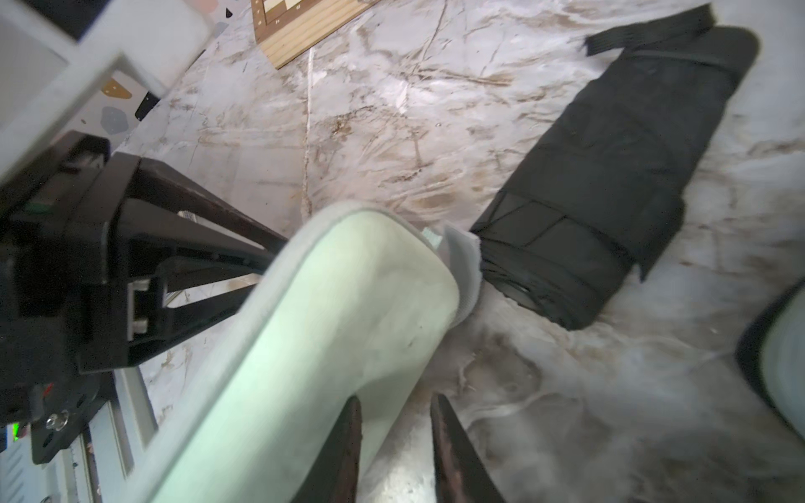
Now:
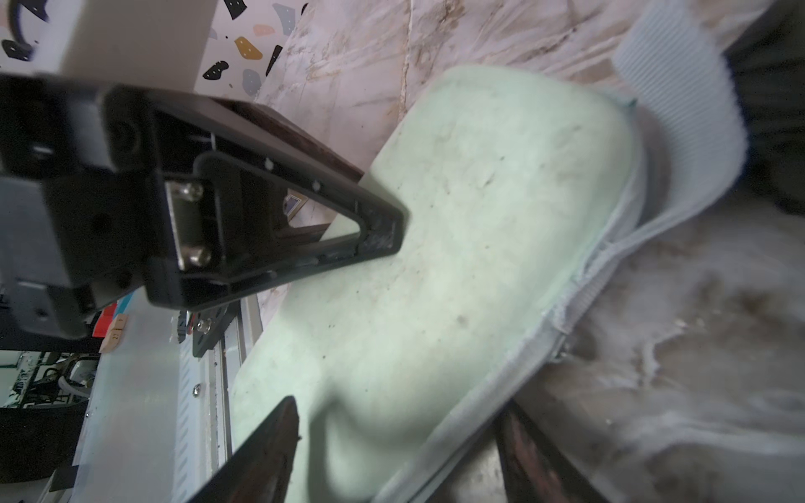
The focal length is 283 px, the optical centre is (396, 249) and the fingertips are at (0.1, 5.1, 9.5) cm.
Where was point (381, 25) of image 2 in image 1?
[280, 115]
